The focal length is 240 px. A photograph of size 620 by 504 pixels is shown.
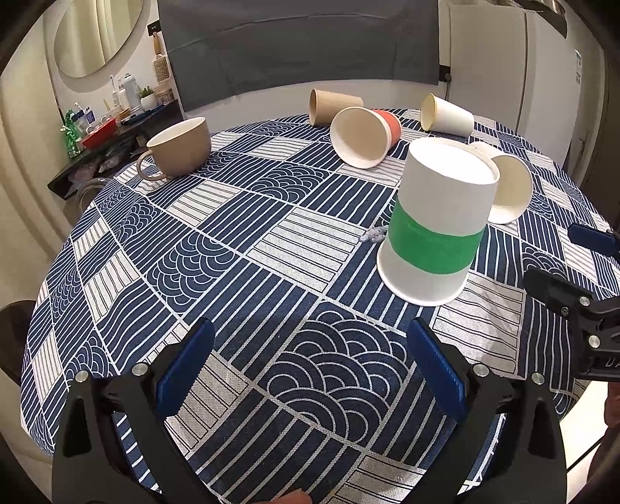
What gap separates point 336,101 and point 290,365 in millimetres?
389

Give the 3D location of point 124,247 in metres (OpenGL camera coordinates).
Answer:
(-0.217, 0.006, -0.219)

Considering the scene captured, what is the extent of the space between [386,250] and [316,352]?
0.270ft

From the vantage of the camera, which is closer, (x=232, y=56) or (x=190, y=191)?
(x=190, y=191)

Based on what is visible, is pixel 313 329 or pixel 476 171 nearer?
pixel 476 171

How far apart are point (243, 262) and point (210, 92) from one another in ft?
3.14

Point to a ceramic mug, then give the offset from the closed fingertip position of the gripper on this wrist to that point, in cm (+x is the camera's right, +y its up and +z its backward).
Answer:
(181,149), offset (-17.9, 17.9, -14.7)

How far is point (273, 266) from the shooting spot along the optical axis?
7.23 inches

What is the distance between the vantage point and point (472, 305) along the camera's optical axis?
0.462ft

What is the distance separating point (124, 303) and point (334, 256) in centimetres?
19.5

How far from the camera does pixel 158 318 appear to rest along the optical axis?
158 mm

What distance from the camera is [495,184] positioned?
0.09m

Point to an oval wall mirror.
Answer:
(97,35)

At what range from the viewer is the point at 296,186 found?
25.7 cm

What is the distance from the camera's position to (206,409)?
11.2 cm

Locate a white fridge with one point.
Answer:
(500, 65)

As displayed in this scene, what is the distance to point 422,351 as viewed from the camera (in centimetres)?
9.0

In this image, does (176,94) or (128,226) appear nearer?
(128,226)

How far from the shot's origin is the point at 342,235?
199mm

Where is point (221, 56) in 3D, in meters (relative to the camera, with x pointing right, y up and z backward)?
(-0.348, 0.776, -0.657)
